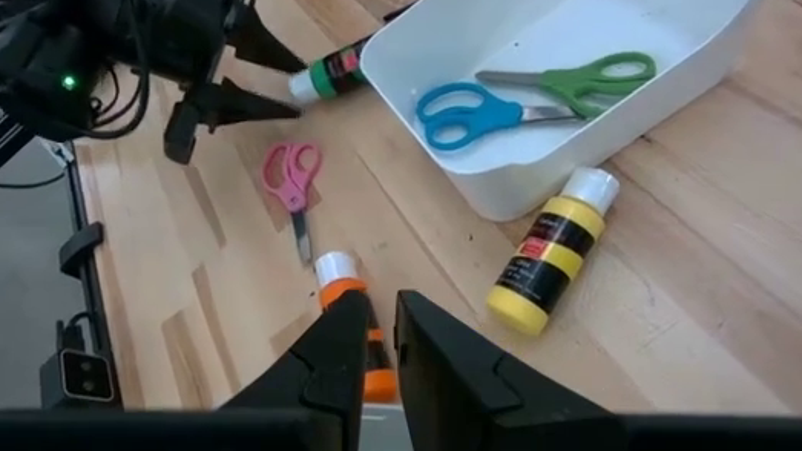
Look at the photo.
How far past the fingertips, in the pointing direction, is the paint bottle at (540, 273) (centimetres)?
approx. 14.7 cm
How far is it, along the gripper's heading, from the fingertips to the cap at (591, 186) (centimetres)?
approx. 17.3 cm
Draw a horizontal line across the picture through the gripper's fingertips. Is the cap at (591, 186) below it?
no
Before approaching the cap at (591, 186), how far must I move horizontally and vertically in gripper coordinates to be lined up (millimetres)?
133 mm right, then 21 mm down
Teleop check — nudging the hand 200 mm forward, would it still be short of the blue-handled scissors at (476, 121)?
yes
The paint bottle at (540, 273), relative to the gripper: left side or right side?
right
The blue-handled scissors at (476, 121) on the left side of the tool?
no
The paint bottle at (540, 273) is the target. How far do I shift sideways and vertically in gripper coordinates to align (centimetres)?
10.0 cm right, then 6.3 cm down
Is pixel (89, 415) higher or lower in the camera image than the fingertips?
lower
